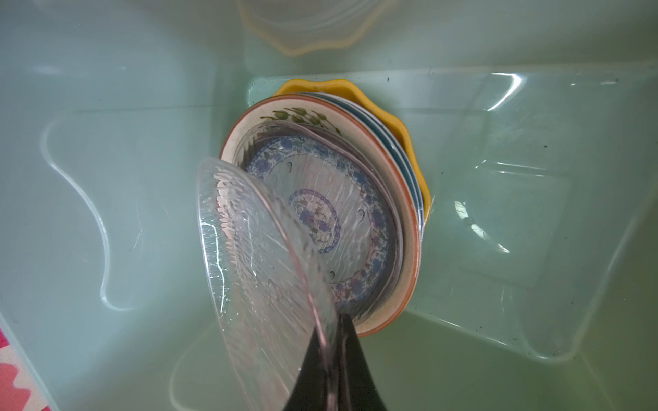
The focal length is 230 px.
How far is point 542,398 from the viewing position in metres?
0.164

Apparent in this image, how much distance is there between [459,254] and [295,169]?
0.150m

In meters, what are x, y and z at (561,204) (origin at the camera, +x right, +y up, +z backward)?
(0.150, -0.006, -0.151)

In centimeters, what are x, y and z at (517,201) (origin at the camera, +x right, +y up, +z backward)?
(13.0, -0.4, -16.2)

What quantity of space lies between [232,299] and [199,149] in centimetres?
12.9

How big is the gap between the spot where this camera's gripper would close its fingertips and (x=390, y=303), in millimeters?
79

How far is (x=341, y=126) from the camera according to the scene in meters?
0.138

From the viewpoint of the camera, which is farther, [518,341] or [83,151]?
[518,341]

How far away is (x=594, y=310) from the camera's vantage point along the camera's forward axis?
158 millimetres

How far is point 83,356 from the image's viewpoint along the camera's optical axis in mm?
165

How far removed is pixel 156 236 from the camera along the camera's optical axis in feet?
0.636

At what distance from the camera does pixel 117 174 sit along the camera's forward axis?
164 millimetres

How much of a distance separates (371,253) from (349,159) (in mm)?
67

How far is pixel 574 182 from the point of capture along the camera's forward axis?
14.5cm

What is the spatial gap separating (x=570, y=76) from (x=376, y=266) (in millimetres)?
158

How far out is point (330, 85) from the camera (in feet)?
0.564

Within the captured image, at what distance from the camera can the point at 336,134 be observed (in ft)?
0.474

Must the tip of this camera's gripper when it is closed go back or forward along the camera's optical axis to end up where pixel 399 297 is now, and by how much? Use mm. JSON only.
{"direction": "forward", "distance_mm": 59}

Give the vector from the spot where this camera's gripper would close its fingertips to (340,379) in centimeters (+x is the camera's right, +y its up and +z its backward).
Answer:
(0.3, 0.3, 3.0)

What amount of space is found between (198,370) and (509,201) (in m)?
0.269

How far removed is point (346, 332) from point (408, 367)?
0.148 m

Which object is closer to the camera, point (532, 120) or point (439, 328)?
point (532, 120)

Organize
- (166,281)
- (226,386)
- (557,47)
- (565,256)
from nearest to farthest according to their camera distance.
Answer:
(557,47) < (565,256) < (226,386) < (166,281)

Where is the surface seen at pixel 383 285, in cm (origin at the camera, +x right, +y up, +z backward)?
(3.6, -5.9, -16.3)

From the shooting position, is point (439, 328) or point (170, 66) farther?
point (439, 328)

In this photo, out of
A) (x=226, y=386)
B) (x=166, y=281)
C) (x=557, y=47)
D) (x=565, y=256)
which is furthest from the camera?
(x=166, y=281)

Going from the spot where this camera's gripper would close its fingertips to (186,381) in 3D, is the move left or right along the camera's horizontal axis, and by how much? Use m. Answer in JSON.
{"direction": "left", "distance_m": 0.114}
